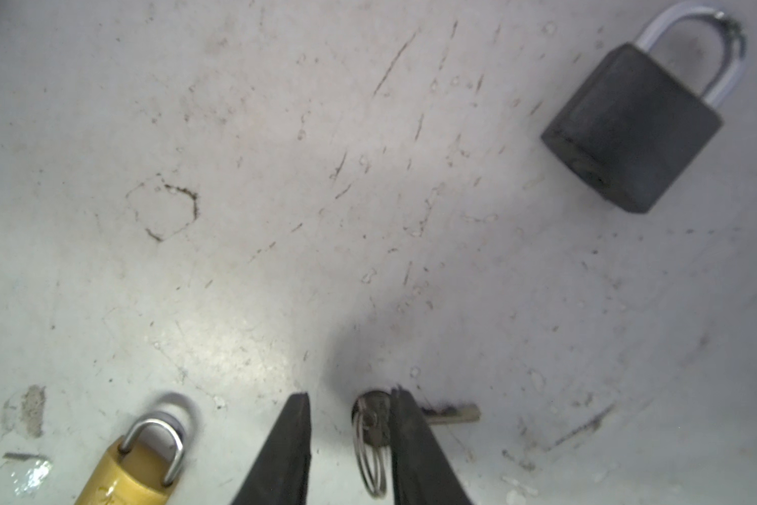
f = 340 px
### If the black padlock located at (631, 130) were nudged slightly to the left in the image, would the gap between it and the key located at (374, 417) in the photo shrink?
yes

### Suppose a robot drags the black padlock located at (631, 130) a little to the right. Relative to the image, is that away from the centre or toward the centre?
away from the centre

### Suppose the lens faces south horizontally: is the gold padlock located at (129, 478) more to the west or east of the image centre?
east

